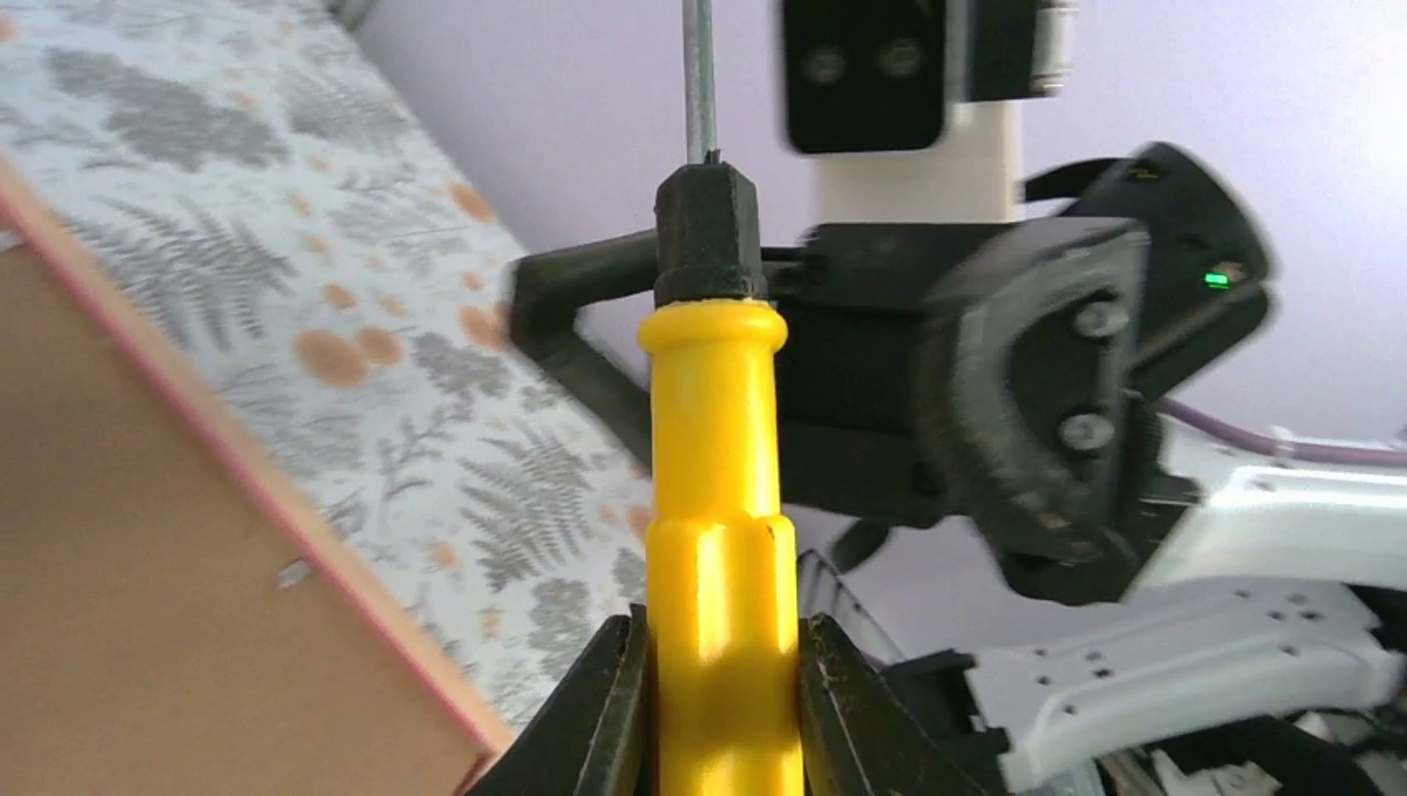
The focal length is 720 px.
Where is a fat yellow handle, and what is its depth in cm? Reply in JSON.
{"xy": [720, 539], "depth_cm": 8.1}
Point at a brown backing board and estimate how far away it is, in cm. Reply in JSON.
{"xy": [198, 680], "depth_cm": 25.0}
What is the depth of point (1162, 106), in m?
0.56
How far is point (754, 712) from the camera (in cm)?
7.7
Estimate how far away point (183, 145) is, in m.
0.42
